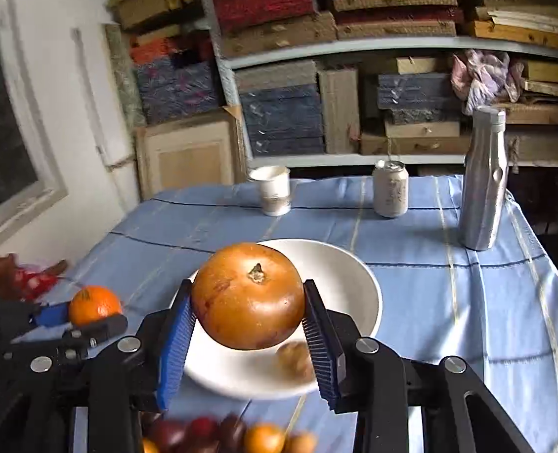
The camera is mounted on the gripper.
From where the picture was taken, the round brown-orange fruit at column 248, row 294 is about 10 cm away.
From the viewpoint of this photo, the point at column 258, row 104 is 138 cm away.
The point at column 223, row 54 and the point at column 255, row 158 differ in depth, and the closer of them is the point at column 223, row 54.
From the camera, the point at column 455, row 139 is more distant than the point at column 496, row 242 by 76 cm.
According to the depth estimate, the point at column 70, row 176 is 123 cm from the camera.
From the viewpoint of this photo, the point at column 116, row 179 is 151 cm away.
